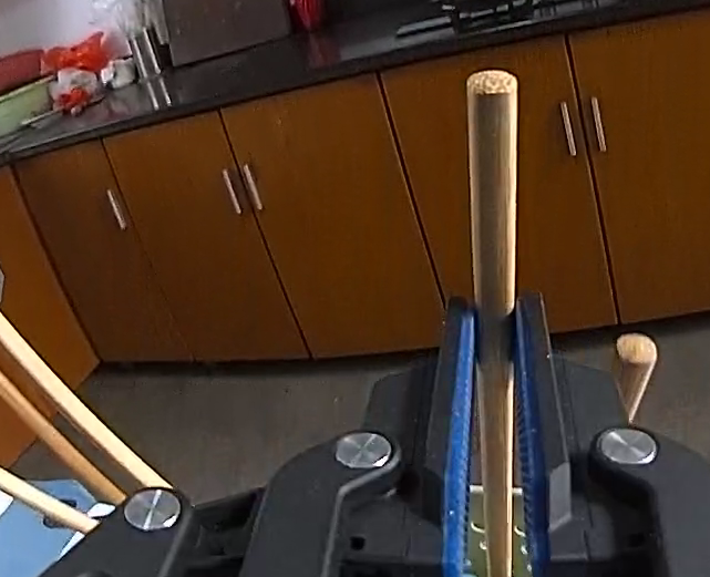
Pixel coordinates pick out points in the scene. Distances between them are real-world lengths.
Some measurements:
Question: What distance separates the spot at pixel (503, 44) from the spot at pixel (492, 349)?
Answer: 47.8 in or so.

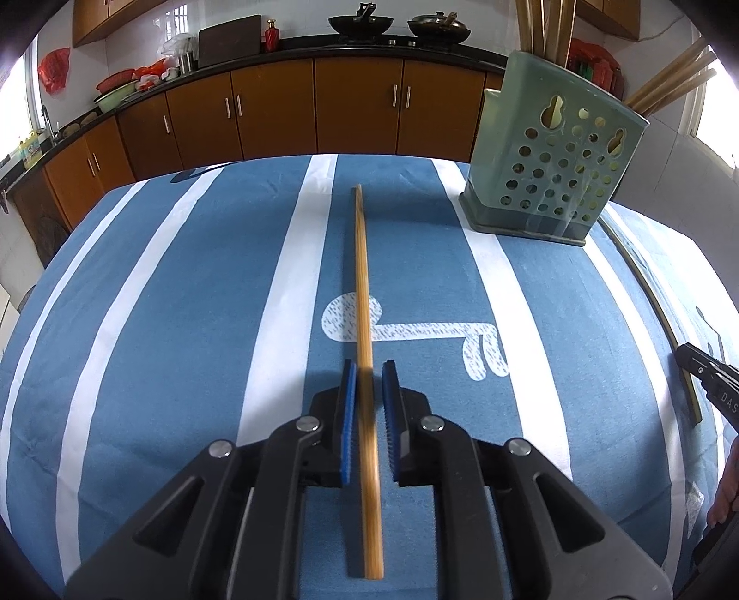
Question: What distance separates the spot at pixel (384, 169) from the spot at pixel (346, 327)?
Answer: 7.5 in or so.

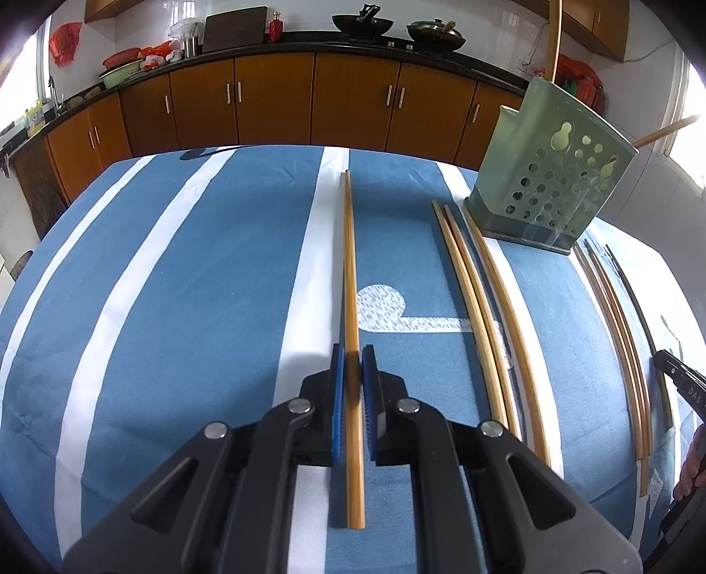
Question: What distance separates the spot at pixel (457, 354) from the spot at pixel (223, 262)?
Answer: 6.1 in or so.

